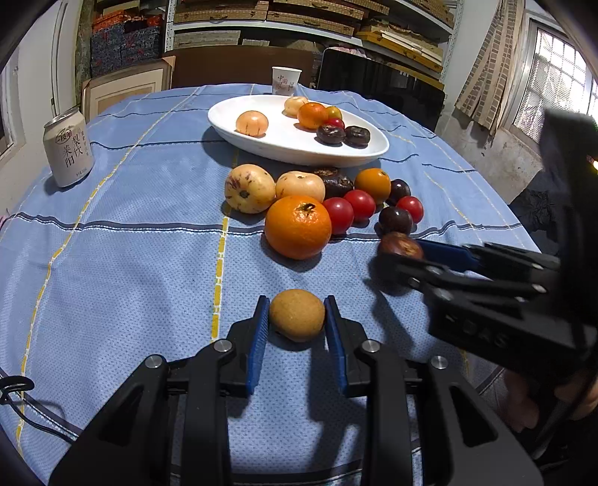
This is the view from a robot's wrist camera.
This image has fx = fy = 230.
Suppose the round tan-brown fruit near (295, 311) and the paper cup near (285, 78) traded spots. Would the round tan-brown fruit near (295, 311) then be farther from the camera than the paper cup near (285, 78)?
yes
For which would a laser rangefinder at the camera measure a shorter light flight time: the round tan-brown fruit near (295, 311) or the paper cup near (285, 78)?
the round tan-brown fruit
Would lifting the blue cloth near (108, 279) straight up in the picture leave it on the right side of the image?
no
